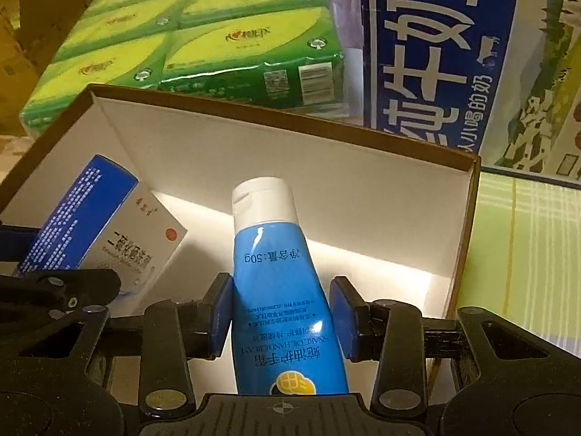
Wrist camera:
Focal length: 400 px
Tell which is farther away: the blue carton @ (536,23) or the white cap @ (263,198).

The blue carton.

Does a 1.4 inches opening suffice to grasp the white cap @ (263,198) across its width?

Yes.

